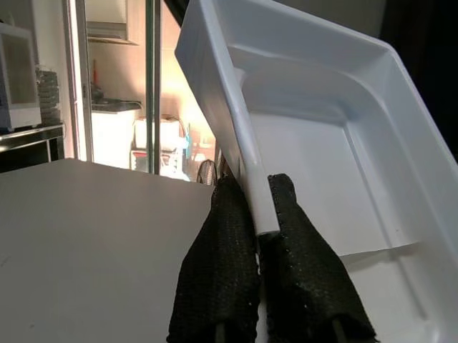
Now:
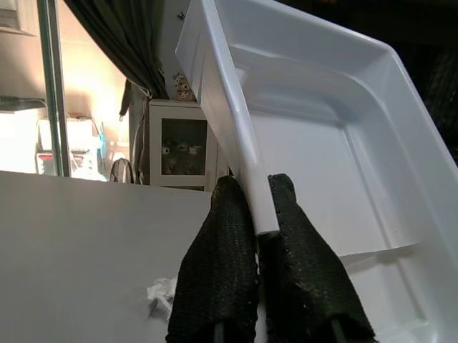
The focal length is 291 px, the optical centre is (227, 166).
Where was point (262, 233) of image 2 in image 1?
on the gripper
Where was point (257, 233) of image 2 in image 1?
on the gripper
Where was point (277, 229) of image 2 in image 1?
on the gripper
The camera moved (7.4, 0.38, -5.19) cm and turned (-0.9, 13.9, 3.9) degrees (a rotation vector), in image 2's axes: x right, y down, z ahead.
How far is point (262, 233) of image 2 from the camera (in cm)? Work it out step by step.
In image 1: it moves with the camera, so can't triangulate
Estimated depth ≈ 6.6 cm
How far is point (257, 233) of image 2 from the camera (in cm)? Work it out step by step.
In image 1: it moves with the camera, so can't triangulate
Estimated depth ≈ 6.6 cm
